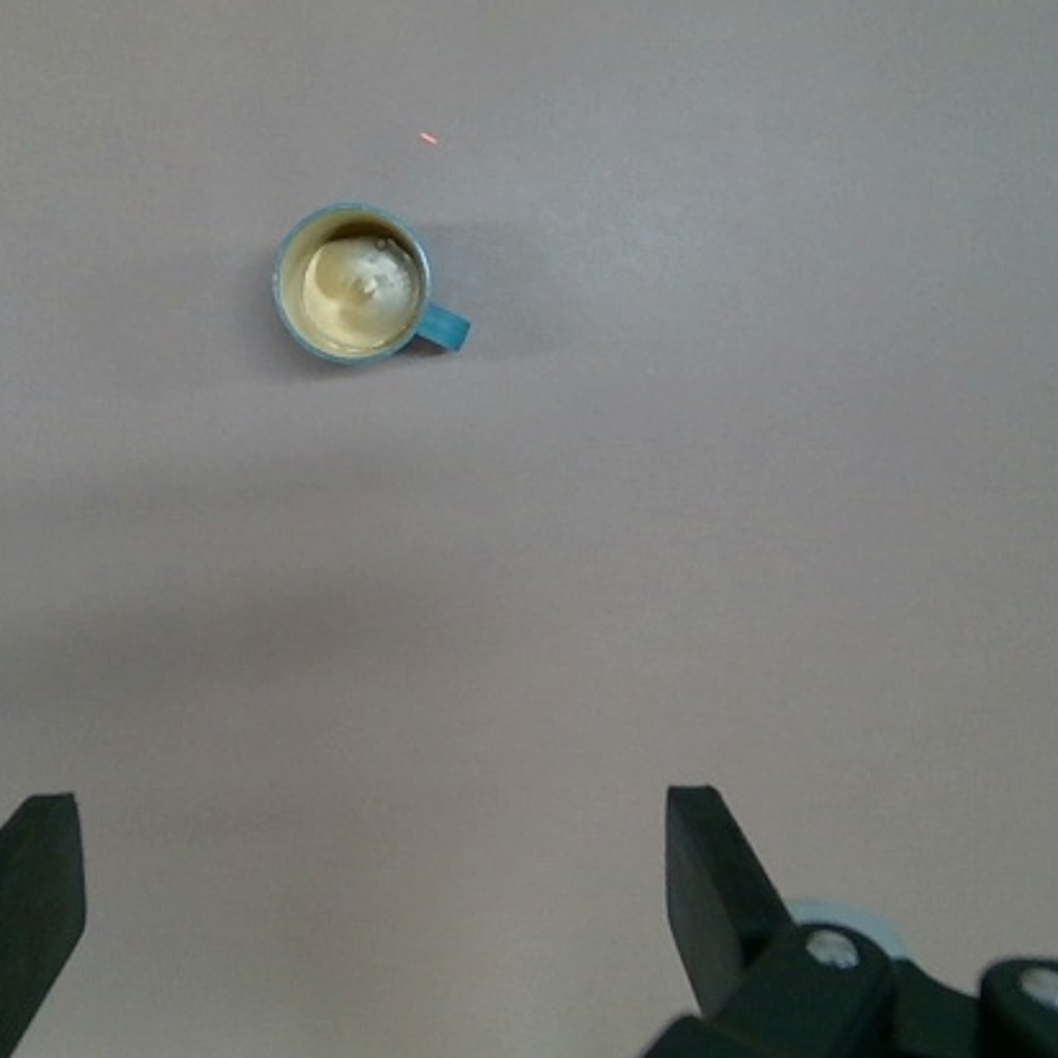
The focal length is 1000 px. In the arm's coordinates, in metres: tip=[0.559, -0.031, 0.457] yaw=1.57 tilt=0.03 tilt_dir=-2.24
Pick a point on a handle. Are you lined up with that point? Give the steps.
Handle: pixel (442, 327)
Spot straight below the gripper: (433, 468)
Offset right in the image ≈ 0.008 m
Offset up in the image ≈ 0.087 m
Image right, in the arm's axes = (cos(yaw), sin(yaw)) = (cos(1.57), sin(1.57)) = (0.001, 1.000)
Image up, in the arm's axes = (-sin(yaw), cos(yaw)) = (-1.000, 0.001)
Move = offset right × image right + offset up × image up = 0.008 × (0.001, 1.000) + 0.087 × (-1.000, 0.001) = (-0.087, 0.008) m
Goal = tip + move = (0.559, -0.031) + (-0.087, 0.008) = (0.472, -0.023) m
Length of the move = √((-0.087)² + 0.008²) = 0.087 m
Lined up (within 0.02 m)? 0.087 ≥ 0.02, so no
